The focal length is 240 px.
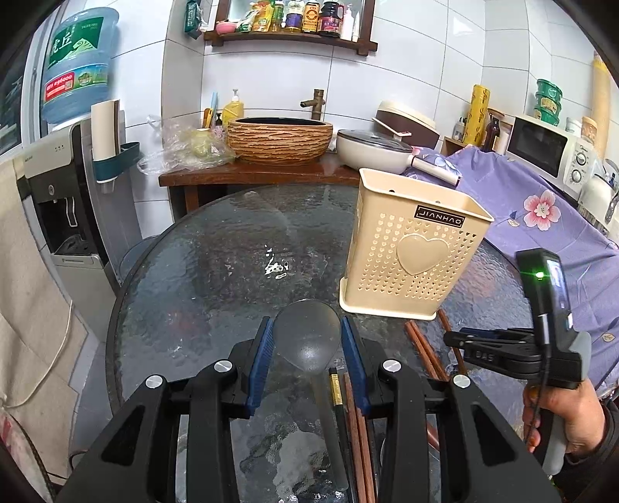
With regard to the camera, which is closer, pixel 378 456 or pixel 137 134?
pixel 378 456

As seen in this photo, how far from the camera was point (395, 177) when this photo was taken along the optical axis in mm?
243

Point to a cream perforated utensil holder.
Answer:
(414, 248)

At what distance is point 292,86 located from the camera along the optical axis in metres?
0.88

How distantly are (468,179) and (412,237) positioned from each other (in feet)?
2.77

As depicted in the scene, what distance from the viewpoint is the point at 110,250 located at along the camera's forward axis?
1.925 feet

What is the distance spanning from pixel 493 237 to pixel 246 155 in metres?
0.86

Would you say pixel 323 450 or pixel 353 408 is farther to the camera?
pixel 353 408

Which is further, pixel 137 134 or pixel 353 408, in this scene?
pixel 137 134

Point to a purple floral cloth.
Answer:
[542,201]

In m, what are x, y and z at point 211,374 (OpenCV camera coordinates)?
(-0.034, 0.039, 0.070)

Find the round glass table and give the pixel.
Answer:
[217, 248]

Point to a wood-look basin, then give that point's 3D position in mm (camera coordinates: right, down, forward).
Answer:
(279, 139), at (-91, -365, 650)

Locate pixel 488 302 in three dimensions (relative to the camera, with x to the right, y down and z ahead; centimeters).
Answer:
(30.6, 7.2, 31.8)

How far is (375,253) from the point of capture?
22.8 cm

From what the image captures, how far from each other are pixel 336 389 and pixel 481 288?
0.33 m

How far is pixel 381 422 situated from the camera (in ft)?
0.58

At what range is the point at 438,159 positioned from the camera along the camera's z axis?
0.71 meters

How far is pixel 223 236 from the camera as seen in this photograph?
1.281 ft

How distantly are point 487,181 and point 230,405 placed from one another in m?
1.09

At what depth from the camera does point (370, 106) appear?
0.96 meters

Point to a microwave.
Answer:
(549, 149)

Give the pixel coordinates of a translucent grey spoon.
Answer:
[308, 337]
